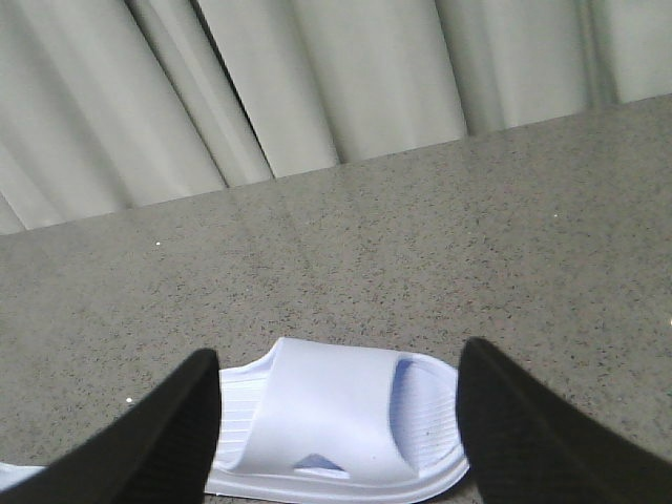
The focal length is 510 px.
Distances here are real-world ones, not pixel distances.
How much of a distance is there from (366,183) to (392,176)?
0.101 ft

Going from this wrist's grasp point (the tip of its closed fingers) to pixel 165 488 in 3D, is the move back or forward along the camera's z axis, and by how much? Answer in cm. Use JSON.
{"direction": "back", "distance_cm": 3.7}

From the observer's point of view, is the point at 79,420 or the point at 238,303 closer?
the point at 79,420

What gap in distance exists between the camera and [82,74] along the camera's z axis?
699mm

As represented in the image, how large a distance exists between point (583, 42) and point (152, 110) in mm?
529

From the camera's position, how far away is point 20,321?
590mm

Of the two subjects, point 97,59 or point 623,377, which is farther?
point 97,59

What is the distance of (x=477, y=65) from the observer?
0.598m

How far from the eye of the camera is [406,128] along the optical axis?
640 millimetres

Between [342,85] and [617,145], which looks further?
[342,85]

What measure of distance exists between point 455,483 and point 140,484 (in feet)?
0.820

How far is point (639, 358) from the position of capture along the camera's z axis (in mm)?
312

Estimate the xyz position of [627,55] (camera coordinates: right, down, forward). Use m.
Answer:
(0.311, -0.201, 0.561)

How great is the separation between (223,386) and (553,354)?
0.225 m

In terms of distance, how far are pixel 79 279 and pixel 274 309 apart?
312 mm

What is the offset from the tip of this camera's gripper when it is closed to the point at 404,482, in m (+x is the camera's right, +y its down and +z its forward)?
(0.033, 0.094, 0.153)

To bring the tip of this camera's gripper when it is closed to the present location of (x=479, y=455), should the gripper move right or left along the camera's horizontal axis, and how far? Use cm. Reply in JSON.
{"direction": "right", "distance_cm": 2.7}

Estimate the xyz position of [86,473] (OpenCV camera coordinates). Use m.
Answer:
(-0.034, 0.031, 0.069)

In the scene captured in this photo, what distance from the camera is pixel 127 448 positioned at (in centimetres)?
7.5

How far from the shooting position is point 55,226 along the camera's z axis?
0.816 metres

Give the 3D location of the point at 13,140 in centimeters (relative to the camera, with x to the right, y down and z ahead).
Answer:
(-46.2, -14.3, 73.3)

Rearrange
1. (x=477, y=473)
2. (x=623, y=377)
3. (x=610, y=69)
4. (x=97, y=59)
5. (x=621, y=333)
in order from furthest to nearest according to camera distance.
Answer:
(x=97, y=59), (x=610, y=69), (x=621, y=333), (x=623, y=377), (x=477, y=473)

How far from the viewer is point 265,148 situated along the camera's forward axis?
2.253ft

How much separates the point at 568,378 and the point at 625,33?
0.417m

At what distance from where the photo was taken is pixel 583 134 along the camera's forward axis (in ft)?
1.799

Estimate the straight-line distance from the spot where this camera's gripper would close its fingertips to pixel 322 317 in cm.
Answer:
31.8

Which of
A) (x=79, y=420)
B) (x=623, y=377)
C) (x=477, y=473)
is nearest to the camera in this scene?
(x=477, y=473)
